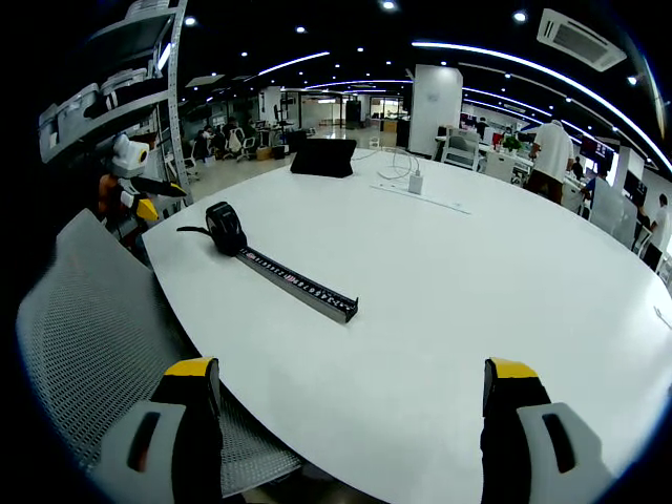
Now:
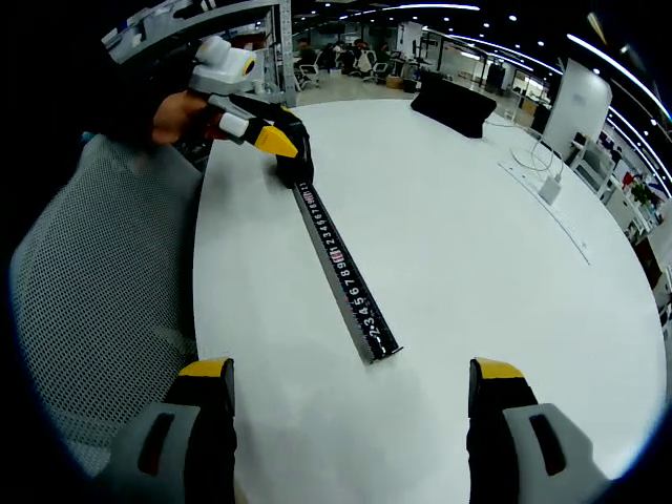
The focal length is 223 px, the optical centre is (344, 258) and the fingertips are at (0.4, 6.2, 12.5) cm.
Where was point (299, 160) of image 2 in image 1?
[233, 234]
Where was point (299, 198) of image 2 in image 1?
[245, 259]
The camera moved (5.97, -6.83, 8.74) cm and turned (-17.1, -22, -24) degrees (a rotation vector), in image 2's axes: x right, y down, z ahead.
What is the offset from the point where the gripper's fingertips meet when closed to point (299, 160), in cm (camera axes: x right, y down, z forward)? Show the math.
Same point in image 1: (233, 234)
Lens distortion: too large to triangulate
Estimated depth: about 26.0 cm
Right of the camera: about -5.7 cm
Down from the camera: about -12.5 cm
From the fingertips = (right, down, depth) - fingertips = (-5.7, -12.5, 26.0) - (0.4, 6.2, 12.5) = (-6.1, -18.7, 13.5) cm
Is that point where the fingertips would close? no
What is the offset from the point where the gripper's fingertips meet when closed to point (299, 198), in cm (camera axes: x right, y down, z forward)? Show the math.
Same point in image 1: (245, 259)
Lens distortion: too large to triangulate
Estimated depth: about 26.5 cm
Right of the camera: about -5.5 cm
Down from the camera: about -7.4 cm
From the fingertips = (right, down, depth) - fingertips = (-5.5, -7.4, 26.5) - (0.4, 6.2, 12.5) = (-5.9, -13.6, 14.0) cm
Is that point where the fingertips would close? no
